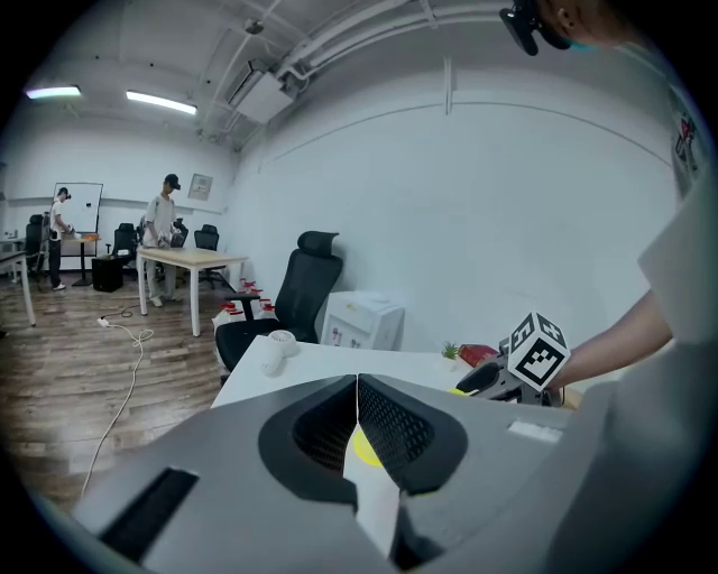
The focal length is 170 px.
point (x=246, y=287) minus point (x=487, y=321) depth ... 38 in
shallower of point (x=269, y=341) and point (x=365, y=163) ... Point (x=269, y=341)
range offset point (x=231, y=259) behind point (x=367, y=357) ... 46 in
depth reading for point (x=433, y=218) ... 32 in
point (x=231, y=259) → point (x=433, y=218) length ... 80 in
